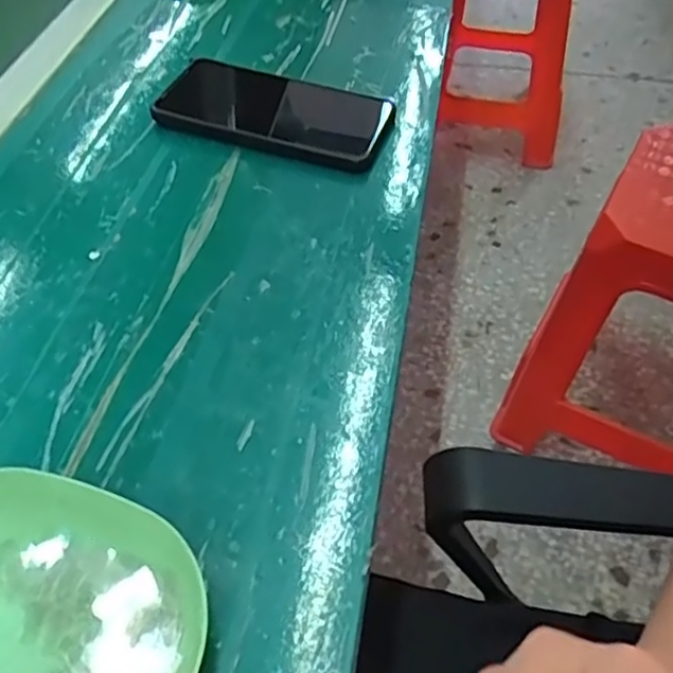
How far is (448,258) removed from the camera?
1445 mm

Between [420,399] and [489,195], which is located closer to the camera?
[420,399]

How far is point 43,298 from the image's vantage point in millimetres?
389

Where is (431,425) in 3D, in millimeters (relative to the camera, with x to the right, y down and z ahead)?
(166, 153, 1192)

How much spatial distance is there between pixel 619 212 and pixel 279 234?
55.1 cm

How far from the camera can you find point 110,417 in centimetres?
34.4

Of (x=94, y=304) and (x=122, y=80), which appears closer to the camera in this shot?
(x=94, y=304)

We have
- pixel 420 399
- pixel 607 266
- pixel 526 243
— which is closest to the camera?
pixel 607 266

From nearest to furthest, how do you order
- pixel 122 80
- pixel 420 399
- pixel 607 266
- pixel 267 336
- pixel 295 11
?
pixel 267 336 < pixel 122 80 < pixel 295 11 < pixel 607 266 < pixel 420 399

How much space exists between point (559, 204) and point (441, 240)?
1.020 feet

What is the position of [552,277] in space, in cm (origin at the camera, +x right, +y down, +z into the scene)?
(44.3, -12.2, 138.4)

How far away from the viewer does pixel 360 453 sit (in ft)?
1.076

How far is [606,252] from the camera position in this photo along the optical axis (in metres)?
0.823

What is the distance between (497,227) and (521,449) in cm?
56.1

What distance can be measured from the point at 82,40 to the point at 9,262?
0.270m

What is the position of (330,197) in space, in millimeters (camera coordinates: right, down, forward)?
(-4, -91, 444)

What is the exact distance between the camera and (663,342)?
4.186 feet

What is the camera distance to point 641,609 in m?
1.021

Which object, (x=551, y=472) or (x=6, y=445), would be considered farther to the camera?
(x=551, y=472)

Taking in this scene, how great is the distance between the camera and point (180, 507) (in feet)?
1.033

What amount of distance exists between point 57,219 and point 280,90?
7.59 inches

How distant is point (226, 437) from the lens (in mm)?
337

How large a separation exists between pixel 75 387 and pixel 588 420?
2.761 feet
